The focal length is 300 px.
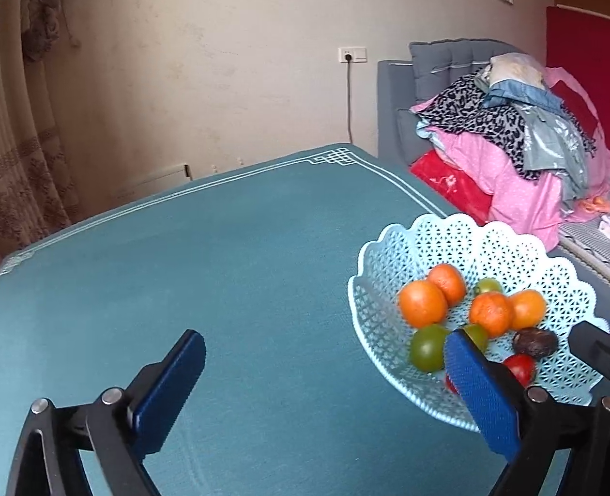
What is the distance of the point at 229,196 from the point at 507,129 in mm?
1155

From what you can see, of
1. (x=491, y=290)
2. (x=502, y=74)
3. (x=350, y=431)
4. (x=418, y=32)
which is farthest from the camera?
(x=418, y=32)

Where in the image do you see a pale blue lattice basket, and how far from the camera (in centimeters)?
(519, 247), 24.0 centimeters

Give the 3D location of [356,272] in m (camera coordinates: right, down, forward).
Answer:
(0.051, 0.024, 0.295)

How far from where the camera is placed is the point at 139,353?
0.23 m

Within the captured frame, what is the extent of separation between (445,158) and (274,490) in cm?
154.4

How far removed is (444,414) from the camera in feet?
0.39

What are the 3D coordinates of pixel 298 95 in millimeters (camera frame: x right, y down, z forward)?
(-43, -789, 1407)

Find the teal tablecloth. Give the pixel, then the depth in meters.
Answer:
(209, 271), 0.313 meters

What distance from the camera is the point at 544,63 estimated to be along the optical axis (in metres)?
2.05

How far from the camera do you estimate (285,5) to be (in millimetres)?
1108

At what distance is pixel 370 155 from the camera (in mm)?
529

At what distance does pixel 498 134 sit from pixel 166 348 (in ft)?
4.38

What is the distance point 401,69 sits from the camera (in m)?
1.42

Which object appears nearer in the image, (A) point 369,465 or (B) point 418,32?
(A) point 369,465

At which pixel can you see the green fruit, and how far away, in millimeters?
(428,347), 181 millimeters

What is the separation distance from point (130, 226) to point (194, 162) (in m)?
1.08

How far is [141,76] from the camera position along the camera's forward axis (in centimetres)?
103.0

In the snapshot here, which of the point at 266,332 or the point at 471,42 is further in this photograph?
the point at 471,42

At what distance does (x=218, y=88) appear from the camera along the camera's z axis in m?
1.23
